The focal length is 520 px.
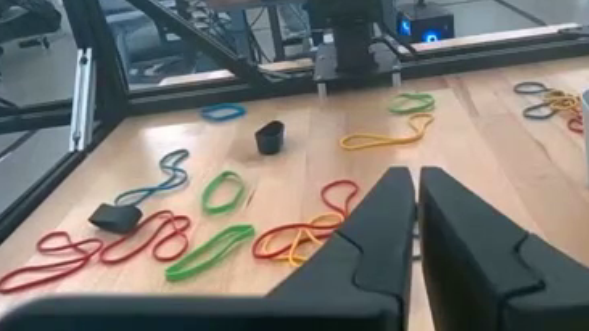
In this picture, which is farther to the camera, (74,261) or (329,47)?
(329,47)

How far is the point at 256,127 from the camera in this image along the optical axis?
26.51 inches

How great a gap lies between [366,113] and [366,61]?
0.369ft

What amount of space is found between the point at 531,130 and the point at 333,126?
230 mm

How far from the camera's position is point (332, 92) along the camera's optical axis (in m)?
0.74

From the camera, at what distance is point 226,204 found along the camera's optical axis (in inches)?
19.95

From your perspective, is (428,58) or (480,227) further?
(428,58)

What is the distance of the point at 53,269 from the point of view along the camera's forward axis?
1.521 ft

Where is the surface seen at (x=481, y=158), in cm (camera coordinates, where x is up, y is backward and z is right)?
(0.7, -49.9, 18.5)

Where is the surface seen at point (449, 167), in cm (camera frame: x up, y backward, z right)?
(-0.2, -49.1, 14.9)

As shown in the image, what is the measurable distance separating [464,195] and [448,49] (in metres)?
0.73

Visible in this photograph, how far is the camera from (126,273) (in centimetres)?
43.9

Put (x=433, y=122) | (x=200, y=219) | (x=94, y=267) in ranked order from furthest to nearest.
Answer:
(x=433, y=122) → (x=200, y=219) → (x=94, y=267)

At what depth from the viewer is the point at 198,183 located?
0.56m

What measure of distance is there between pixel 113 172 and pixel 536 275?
61.0 cm

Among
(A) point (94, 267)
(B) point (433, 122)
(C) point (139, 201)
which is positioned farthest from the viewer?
(B) point (433, 122)

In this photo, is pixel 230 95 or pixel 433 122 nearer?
pixel 433 122

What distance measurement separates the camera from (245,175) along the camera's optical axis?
1.824ft

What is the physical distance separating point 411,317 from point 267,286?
10.8 cm

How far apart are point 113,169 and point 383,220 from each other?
0.59 metres

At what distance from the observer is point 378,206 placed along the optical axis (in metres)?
0.09

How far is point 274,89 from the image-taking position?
30.06 inches

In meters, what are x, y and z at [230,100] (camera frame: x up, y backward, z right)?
(0.096, -0.775, -0.090)
